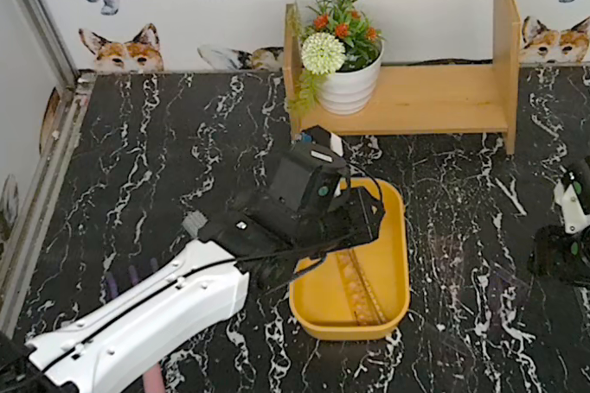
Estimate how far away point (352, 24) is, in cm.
98.3
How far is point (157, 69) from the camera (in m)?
1.270
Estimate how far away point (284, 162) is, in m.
0.633
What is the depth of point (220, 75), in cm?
125.3
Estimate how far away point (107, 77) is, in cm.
125.8
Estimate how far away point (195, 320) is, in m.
0.539
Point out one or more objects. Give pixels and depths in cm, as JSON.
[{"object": "potted flower plant", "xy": [340, 50], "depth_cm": 95.4}]
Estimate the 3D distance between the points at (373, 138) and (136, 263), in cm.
44.0
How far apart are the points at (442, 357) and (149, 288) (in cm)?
50.0
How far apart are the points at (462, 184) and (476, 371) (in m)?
0.311
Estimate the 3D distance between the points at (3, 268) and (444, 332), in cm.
70.2
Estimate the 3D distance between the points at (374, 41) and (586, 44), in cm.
48.4
